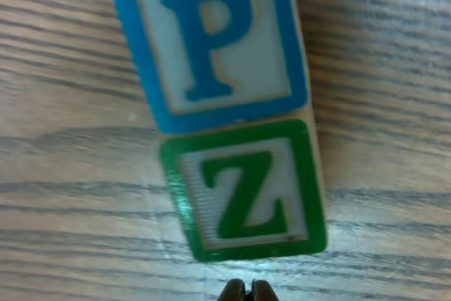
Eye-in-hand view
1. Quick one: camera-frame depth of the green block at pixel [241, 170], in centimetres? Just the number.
7.4
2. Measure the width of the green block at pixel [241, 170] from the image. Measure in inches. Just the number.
1.2
